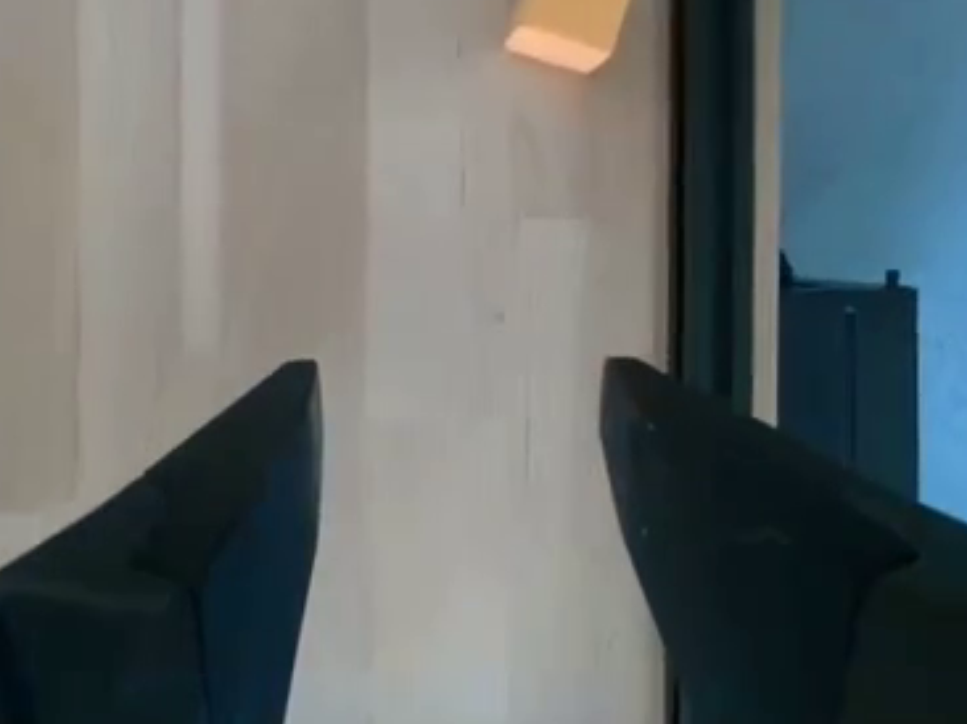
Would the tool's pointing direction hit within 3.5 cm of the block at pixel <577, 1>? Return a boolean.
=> false
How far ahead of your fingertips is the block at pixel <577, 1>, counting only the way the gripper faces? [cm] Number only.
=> 16.6
